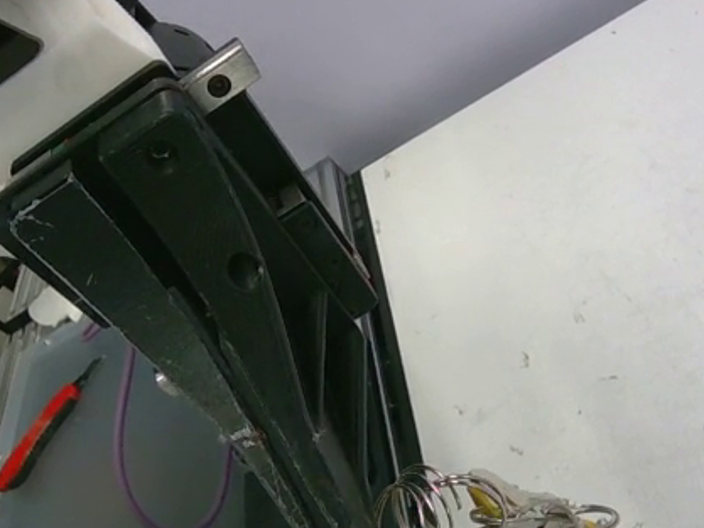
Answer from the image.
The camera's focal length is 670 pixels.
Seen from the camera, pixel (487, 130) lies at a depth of 0.620 meters.
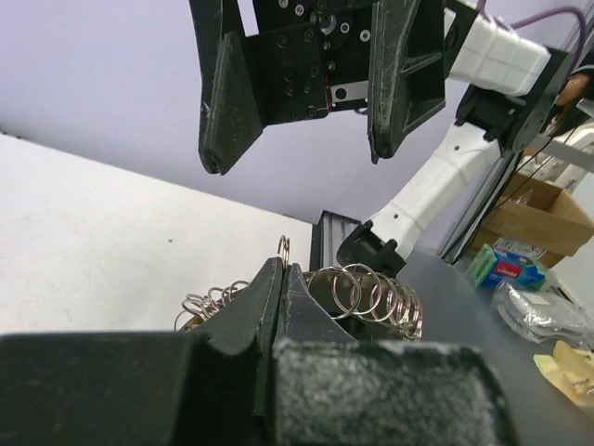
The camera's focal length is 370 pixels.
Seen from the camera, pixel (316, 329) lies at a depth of 0.080 meters.
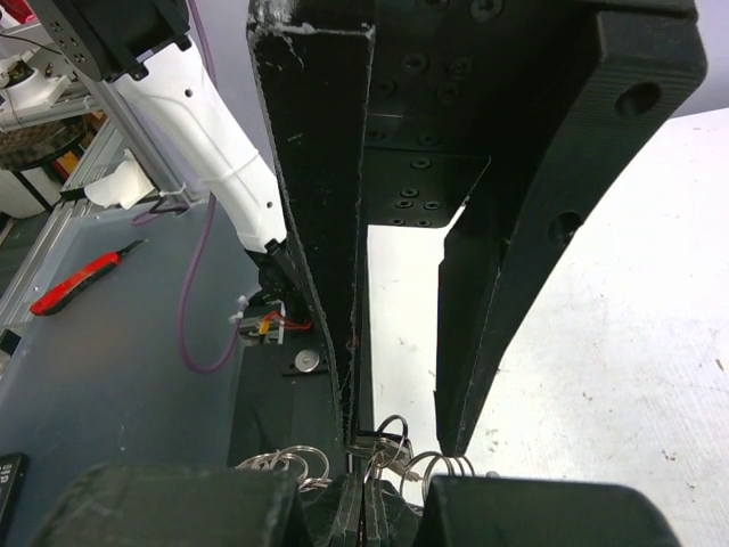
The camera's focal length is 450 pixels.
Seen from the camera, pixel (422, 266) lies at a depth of 0.570 meters.
